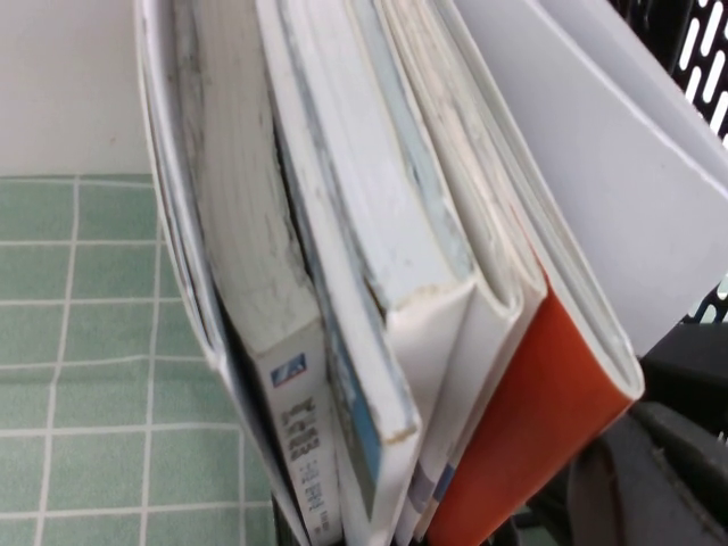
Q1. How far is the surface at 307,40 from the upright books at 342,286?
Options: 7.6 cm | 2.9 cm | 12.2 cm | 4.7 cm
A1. 4.7 cm

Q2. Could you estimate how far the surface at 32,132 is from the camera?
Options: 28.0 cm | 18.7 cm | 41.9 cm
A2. 41.9 cm

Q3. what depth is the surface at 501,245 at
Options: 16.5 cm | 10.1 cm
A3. 10.1 cm

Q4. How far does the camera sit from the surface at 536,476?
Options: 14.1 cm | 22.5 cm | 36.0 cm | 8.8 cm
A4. 14.1 cm

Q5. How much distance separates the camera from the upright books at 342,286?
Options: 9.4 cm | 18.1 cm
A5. 9.4 cm

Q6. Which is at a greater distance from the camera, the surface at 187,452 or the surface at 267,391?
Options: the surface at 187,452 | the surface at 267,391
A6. the surface at 187,452

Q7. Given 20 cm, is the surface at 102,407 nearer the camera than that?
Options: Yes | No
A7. No

